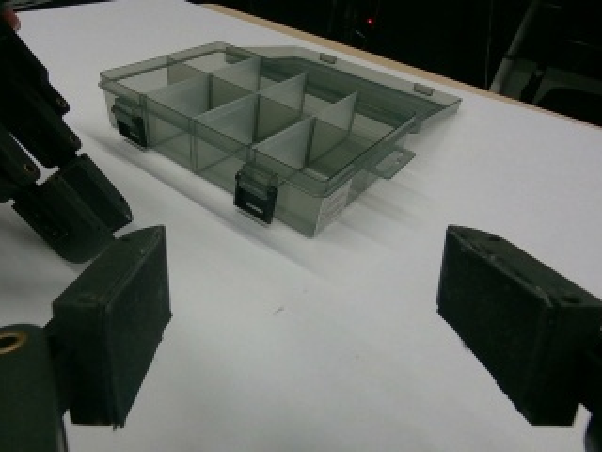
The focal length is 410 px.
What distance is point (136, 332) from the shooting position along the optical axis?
73 mm

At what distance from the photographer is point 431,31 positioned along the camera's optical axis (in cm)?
169.9

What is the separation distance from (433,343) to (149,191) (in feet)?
0.608

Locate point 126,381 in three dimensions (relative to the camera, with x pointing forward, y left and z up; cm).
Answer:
(6.9, 3.0, -2.7)

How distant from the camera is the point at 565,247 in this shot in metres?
0.273

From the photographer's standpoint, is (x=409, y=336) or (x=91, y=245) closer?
(x=91, y=245)

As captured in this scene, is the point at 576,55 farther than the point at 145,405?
Yes

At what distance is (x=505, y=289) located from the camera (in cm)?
8.1

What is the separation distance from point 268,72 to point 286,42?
0.208 m

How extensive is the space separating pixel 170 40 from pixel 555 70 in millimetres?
1085

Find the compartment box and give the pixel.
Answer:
(268, 132)

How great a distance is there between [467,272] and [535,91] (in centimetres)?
112.3

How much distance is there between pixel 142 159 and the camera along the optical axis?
0.921 feet

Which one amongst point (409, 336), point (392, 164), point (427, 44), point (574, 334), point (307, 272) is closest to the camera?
point (574, 334)

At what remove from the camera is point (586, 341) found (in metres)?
0.072

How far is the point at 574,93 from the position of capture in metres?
1.164

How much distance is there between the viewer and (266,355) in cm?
17.9

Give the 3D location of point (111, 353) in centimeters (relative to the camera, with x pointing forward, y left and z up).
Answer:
(6.3, 3.0, -2.0)
